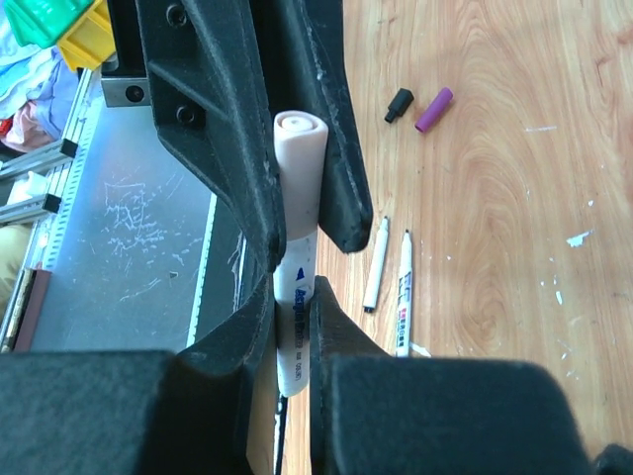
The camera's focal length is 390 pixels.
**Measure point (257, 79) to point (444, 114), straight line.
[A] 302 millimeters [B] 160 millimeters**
A

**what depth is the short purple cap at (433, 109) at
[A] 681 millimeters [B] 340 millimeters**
B

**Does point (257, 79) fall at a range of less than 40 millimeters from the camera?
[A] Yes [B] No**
B

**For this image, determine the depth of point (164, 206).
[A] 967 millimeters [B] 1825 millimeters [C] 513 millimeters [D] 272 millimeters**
C

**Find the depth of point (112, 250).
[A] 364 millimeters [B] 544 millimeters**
B

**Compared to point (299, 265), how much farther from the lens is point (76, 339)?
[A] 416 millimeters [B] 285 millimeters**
A

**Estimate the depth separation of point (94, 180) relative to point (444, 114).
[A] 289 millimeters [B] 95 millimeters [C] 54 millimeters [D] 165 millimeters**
A

